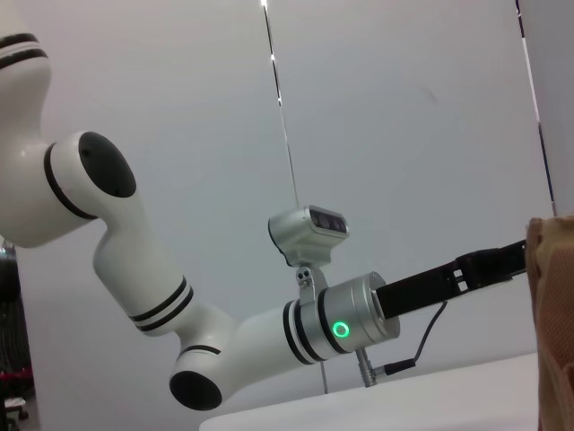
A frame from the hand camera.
> From the camera, how far is the spot at pixel (308,183)?
843 mm
> distance camera the spot at pixel (113,104)
815 mm
> What is the Euclidean distance between the spot at pixel (259,99) and the spot at pixel (113,104)?
218 mm
> For this image, determine the depth of the spot at pixel (300,328).
502 mm
